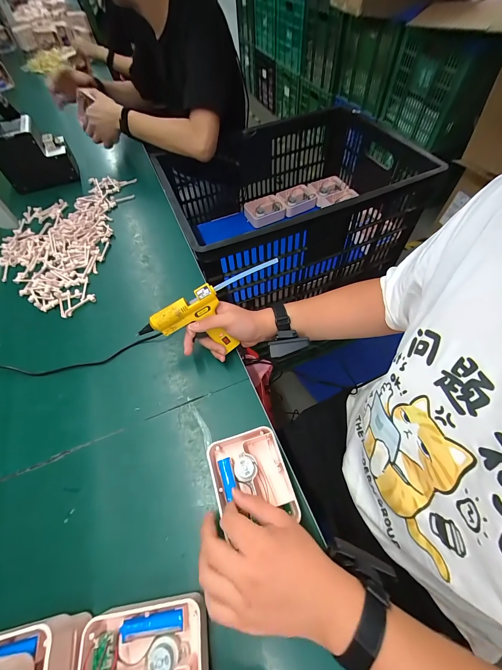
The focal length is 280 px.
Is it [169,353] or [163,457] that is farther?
[169,353]

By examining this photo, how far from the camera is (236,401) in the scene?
1.566ft

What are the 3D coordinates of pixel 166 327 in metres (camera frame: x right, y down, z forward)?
(-0.139, -0.012, 0.454)

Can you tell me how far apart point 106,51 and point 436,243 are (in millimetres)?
1908

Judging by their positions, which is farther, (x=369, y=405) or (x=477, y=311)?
(x=369, y=405)

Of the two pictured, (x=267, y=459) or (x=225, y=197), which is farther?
(x=225, y=197)

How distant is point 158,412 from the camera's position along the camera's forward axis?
1.519 ft

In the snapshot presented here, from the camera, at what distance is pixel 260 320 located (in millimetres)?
472

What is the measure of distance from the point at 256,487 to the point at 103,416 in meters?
0.276

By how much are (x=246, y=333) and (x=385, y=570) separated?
1.151 ft

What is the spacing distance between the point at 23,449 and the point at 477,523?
59.3 cm

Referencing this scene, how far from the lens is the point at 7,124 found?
30.76 inches

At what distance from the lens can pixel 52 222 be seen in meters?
0.747

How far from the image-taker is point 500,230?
239 millimetres

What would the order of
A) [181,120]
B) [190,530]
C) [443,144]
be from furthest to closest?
[443,144], [181,120], [190,530]

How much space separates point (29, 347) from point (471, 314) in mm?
720

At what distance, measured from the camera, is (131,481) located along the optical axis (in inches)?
16.34

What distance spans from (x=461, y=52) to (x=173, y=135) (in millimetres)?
1442

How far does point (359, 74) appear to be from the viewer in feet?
5.963

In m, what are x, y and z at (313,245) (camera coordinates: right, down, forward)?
(0.156, -0.225, 0.694)

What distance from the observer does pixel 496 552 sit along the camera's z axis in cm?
22.8

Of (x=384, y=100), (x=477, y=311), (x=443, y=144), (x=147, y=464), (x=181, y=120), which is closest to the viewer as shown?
(x=477, y=311)

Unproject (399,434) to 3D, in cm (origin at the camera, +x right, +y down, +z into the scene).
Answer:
(18.7, 12.5, 34.6)
